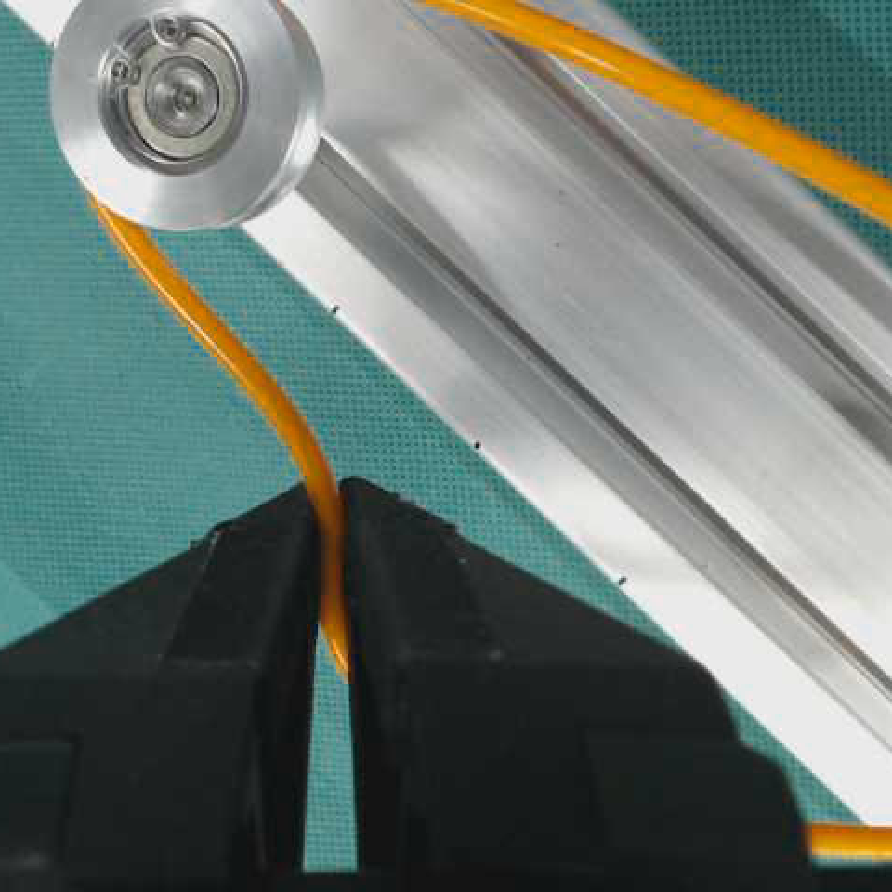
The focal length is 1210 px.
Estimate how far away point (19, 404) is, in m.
0.233
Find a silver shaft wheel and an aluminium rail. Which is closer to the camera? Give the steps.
Silver shaft wheel: pixel (184, 103), depth ~ 14.5 cm
Aluminium rail: pixel (578, 316), depth ~ 18.1 cm
Comparison: 14.5 < 18.1
Closer to the camera: silver shaft wheel
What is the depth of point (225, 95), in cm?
14.3
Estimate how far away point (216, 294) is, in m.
0.224
